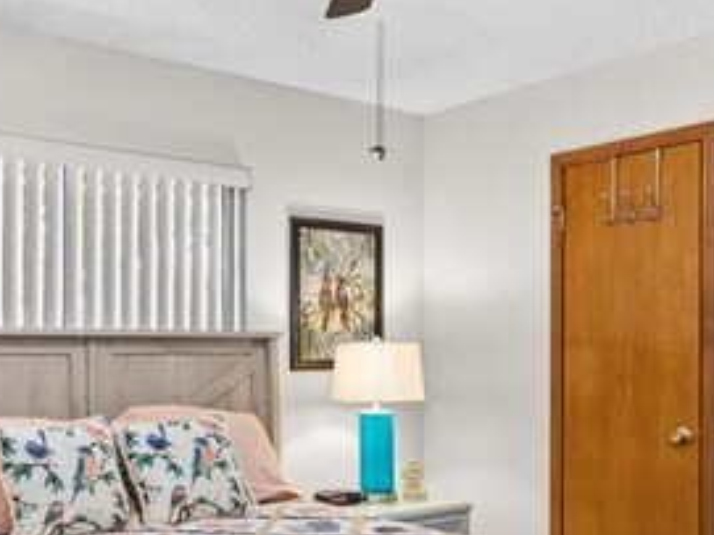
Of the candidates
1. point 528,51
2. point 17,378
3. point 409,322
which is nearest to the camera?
point 17,378

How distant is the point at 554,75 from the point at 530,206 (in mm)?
598

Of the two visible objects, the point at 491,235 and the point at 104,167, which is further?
the point at 491,235

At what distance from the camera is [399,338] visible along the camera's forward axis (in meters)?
4.83

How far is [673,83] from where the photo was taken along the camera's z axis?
12.9ft

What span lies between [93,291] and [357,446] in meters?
1.60

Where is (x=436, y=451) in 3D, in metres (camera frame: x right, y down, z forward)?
(0.41, 0.97, 4.79)

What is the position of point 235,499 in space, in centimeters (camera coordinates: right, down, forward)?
(-43, 82, 317)

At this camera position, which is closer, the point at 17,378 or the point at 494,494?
the point at 17,378

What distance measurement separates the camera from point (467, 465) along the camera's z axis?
15.2ft

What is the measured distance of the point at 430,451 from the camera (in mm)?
4821

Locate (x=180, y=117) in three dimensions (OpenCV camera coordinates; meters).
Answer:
(-0.77, -0.64, 4.03)

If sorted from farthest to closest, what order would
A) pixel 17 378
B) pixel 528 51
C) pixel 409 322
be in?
pixel 409 322 > pixel 528 51 > pixel 17 378

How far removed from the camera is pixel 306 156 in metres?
4.48

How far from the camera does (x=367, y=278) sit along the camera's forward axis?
4701 millimetres

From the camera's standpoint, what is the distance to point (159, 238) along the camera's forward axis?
3925 millimetres

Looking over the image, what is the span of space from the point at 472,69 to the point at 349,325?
134 cm

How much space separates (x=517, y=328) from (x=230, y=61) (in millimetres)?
1806

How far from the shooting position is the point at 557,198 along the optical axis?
4.32m

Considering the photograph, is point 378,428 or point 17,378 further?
point 378,428

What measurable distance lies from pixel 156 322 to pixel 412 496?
1434mm

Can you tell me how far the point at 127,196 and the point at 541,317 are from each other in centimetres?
195

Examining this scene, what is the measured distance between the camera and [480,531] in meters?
4.52
